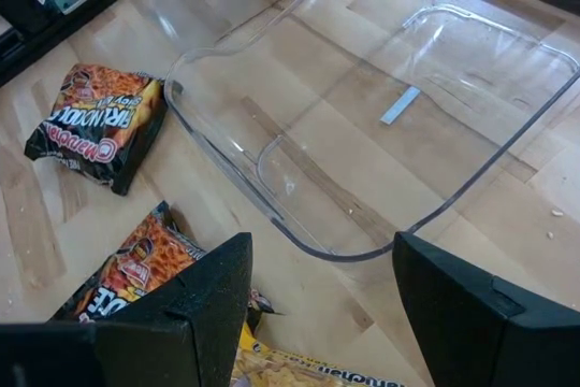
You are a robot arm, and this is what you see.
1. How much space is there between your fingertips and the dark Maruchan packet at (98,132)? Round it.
0.29 meters
